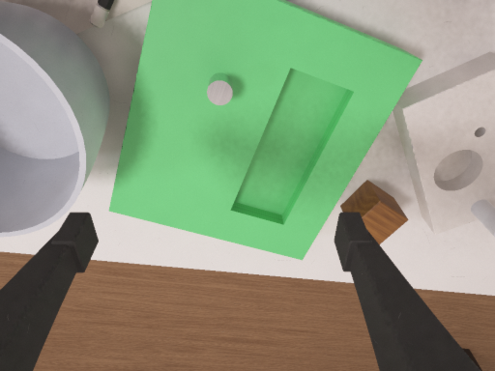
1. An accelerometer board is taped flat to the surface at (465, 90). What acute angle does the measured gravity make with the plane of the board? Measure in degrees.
90
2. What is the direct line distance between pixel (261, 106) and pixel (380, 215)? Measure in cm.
13
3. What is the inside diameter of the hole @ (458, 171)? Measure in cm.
4
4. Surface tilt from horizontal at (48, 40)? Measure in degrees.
84
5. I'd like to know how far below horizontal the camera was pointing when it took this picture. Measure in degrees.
58
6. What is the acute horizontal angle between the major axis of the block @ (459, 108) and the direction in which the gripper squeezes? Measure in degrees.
64
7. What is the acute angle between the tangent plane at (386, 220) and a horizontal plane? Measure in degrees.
0
